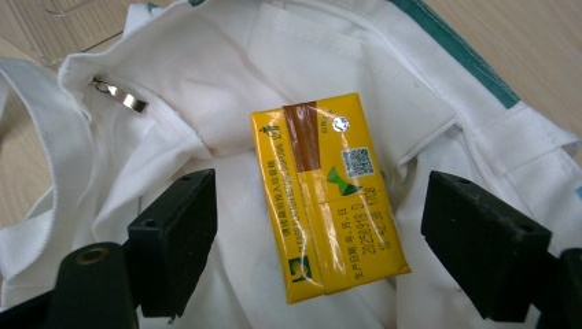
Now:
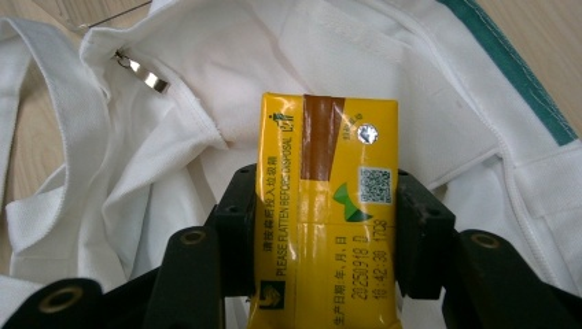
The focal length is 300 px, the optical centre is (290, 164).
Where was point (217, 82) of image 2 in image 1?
[194, 96]
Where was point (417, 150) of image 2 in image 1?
[386, 130]
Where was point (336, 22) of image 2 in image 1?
[297, 28]
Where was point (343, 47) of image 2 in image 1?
[307, 49]
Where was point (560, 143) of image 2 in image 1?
[507, 106]
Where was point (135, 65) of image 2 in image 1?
[112, 89]
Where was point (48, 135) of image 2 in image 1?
[30, 168]
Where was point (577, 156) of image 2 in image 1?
[523, 116]
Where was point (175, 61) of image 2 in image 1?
[151, 81]
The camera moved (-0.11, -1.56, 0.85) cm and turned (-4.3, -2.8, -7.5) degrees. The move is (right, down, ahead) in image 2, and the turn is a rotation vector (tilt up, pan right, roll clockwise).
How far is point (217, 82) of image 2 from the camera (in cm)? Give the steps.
Same point in image 1: (194, 96)
Lens distortion: small
Without the rotation = (194, 96) rotated by (4.3, 2.8, 7.5) degrees = (219, 62)
Parallax in y = 62 − 82 = -20 px
Pixels from centre = 62 − 164 = -102 px
Depth = (focal length × move down − pixels from centre × move ahead) ÷ parallax = (300 × (-1.56) − (-102) × 0.85) ÷ (-20) = (-468 − (-86.7)) ÷ (-20) = -381.3 ÷ (-20) = 19.1 cm
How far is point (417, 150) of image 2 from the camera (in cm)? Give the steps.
Same point in image 1: (386, 130)
Lens distortion: small
Without the rotation = (386, 130) rotated by (4.3, 2.8, 7.5) degrees = (409, 120)
Parallax in y = 120 − 150 = -30 px
Pixels from centre = 120 − 164 = -44 px
Depth = (focal length × move down − pixels from centre × move ahead) ÷ parallax = (300 × (-1.56) − (-44) × 0.85) ÷ (-30) = (-468 − (-37.4)) ÷ (-30) = -430.6 ÷ (-30) = 14.4 cm
